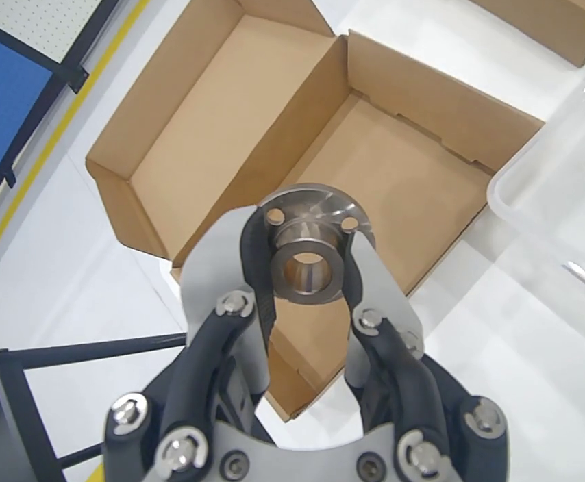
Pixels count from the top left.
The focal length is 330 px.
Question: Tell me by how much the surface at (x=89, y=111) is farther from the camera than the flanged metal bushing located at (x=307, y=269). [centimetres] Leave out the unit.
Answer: 136.3

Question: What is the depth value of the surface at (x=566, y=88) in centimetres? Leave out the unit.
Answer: 29.0

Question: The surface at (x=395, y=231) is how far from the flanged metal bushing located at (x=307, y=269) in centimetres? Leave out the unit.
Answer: 22.1

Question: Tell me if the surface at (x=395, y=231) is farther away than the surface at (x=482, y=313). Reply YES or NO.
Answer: YES

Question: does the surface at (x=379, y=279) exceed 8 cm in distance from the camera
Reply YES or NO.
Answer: YES

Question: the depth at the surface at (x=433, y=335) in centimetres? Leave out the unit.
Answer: 30.1

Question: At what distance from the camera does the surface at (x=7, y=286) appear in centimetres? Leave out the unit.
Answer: 156.1

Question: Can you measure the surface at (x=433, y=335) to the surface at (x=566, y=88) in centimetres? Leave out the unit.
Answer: 25.9

